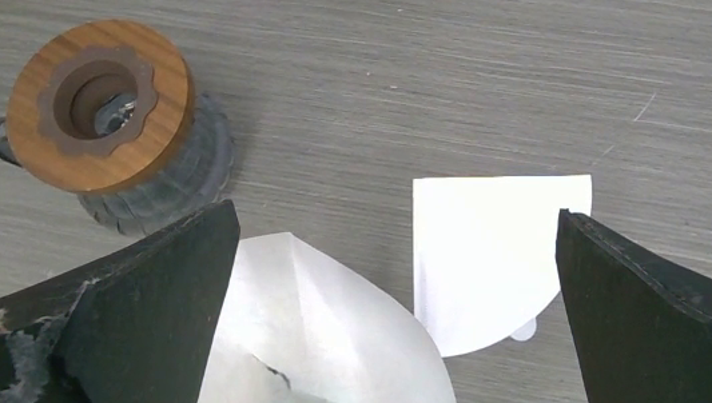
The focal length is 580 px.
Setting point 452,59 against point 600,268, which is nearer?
point 600,268

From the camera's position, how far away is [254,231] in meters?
0.403

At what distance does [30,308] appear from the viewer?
8.6cm

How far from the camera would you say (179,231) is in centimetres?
12.5

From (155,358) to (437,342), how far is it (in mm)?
280

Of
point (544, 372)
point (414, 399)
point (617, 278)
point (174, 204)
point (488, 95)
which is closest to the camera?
point (617, 278)

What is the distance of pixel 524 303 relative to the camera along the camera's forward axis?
0.368 meters

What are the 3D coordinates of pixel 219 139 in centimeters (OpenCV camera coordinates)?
(-9.2, -4.3, 40.2)

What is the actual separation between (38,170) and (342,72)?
0.206 metres

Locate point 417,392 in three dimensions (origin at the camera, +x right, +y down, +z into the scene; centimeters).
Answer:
(2.1, 6.3, 19.5)

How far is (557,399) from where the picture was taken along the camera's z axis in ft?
1.156

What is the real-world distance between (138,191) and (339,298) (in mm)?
204

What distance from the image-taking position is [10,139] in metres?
0.319

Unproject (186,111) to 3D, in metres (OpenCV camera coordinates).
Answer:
(-0.089, -0.048, 0.312)

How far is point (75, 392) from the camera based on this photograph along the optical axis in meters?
0.085

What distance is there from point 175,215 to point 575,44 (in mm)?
305

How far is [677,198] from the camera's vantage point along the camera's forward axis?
1.214ft

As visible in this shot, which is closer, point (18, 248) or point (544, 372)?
point (544, 372)

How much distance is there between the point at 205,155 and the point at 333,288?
21.3cm

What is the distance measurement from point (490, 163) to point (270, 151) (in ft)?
0.510

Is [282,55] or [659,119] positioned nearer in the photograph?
[659,119]

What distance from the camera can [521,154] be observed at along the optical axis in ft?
1.284

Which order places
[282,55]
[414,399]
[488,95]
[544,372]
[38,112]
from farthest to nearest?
[282,55] → [488,95] → [544,372] → [38,112] → [414,399]
